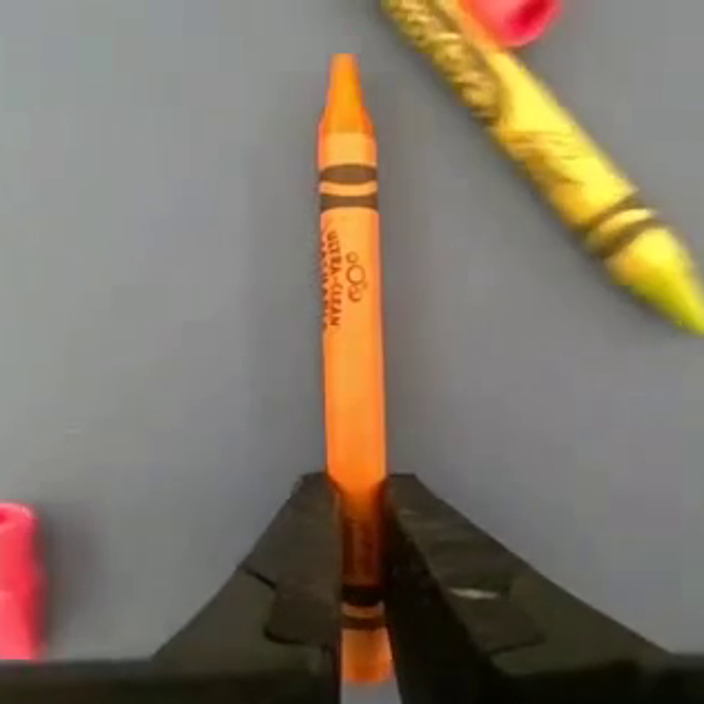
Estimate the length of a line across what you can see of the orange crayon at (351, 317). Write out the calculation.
Actual size ≈ 8.7 cm
Opposite edges: (343, 54), (364, 682)
Size in the image = √((364 − 343)² + (682 − 54)²) = 628 px
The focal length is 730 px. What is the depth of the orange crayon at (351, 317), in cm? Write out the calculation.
Depth = focal length × actual size ÷ size in the image = 730 × 8.7 ÷ 628 = 10.1 cm
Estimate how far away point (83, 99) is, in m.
0.109
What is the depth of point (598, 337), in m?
0.102
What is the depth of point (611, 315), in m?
0.102
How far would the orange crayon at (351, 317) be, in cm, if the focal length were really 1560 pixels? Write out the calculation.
Depth = focal length × actual size ÷ size in the image = 1560 × 8.7 ÷ 628 = 21.6 cm
